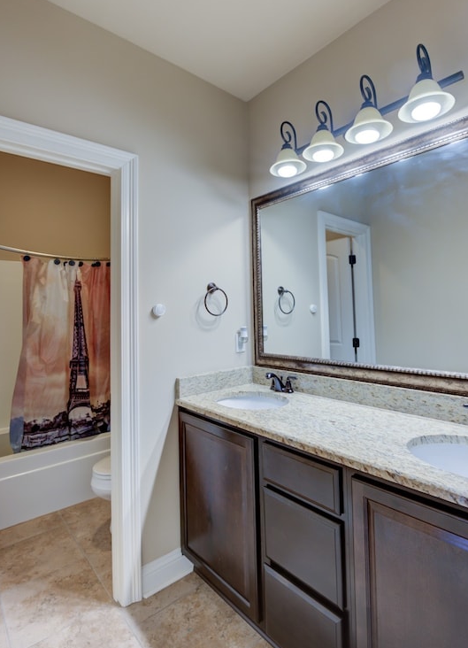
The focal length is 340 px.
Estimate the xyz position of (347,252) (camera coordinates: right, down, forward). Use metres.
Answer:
(0.58, -0.36, 1.71)

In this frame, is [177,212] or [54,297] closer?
[177,212]

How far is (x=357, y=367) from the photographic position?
1.62 m

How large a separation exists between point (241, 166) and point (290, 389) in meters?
1.42

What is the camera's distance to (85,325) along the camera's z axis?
111 inches

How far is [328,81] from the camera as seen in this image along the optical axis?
5.65 ft

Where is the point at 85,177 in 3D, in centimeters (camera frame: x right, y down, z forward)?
(-136, -135, 317)

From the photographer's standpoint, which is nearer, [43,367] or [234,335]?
[234,335]

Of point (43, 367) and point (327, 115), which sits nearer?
point (327, 115)

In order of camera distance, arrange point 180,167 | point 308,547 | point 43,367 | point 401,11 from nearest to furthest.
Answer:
point 308,547
point 401,11
point 180,167
point 43,367

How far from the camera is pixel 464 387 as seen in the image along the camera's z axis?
49.8 inches

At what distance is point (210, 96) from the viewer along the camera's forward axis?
6.66ft

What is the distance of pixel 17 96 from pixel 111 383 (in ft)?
4.23

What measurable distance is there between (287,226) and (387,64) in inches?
34.0

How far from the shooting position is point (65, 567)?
74.6 inches

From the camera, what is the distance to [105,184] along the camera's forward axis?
10.7ft

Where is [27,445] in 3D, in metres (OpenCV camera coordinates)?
(-1.50, 0.88, 2.53)

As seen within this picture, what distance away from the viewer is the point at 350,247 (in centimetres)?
169

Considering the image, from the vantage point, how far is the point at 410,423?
51.1 inches

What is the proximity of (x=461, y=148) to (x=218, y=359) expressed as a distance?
151cm

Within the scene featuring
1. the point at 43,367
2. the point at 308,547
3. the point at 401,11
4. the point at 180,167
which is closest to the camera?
the point at 308,547

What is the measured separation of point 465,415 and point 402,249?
2.39 ft

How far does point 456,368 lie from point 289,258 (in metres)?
1.09
